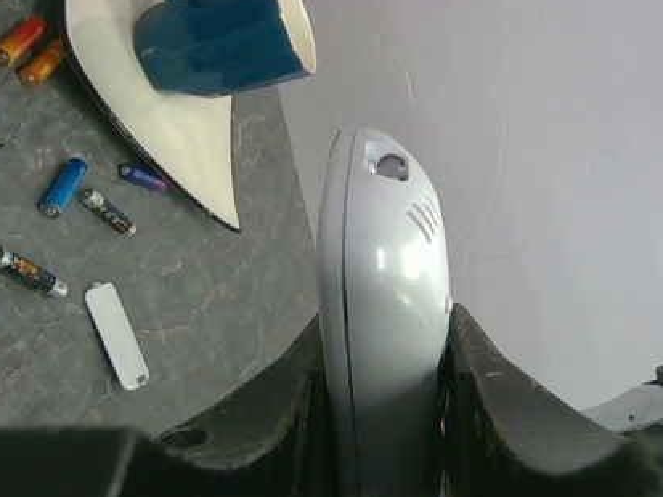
Determine whether the point at (142, 114) or the remote near (381, 223) is closer to the camera. Answer: the remote near (381, 223)
Would the point at (190, 388) be farther from the viewpoint than the point at (300, 476)? (Y/N) Answer: Y
Find the distance between the point at (344, 340) and the remote near (381, 223). Give it in cm. Roughly is fine. Answer: about 2cm
